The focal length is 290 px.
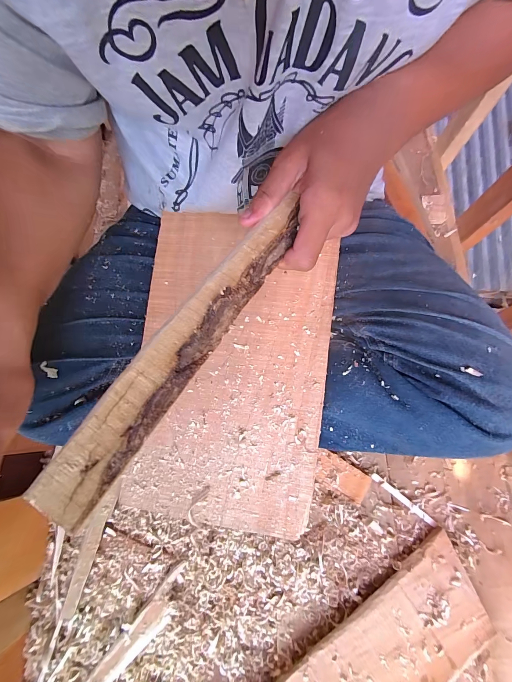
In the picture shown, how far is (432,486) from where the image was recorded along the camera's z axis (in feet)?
1.443

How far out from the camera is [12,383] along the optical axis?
8.92 inches

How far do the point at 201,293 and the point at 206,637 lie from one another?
475 mm

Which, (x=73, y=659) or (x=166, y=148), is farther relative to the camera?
(x=73, y=659)

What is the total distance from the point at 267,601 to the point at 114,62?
1.912ft

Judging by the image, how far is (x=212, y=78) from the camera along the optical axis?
196mm

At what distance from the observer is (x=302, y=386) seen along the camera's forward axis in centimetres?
29.0

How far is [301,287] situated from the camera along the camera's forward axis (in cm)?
30.0

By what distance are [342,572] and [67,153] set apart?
599mm

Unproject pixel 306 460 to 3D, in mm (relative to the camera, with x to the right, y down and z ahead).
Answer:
(48, 114, 280)

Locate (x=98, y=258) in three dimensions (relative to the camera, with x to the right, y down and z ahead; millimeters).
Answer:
(-194, -101, 359)

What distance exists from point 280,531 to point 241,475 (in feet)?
0.206

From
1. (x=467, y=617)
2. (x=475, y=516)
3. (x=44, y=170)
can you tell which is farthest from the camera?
(x=475, y=516)

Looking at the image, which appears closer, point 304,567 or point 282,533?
point 282,533

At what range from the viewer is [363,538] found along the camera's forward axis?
16.55 inches

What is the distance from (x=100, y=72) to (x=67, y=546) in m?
0.548

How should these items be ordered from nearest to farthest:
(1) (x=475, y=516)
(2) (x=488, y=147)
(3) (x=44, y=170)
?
(3) (x=44, y=170)
(1) (x=475, y=516)
(2) (x=488, y=147)

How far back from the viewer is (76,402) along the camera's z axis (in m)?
0.303

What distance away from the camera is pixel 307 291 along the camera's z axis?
0.982 ft

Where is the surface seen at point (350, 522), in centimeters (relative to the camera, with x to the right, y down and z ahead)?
(13.9, 26.6, 42.7)

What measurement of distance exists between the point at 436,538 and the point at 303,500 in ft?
0.909

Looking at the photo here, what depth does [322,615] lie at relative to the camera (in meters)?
0.397

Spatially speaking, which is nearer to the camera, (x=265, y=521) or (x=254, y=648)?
(x=265, y=521)
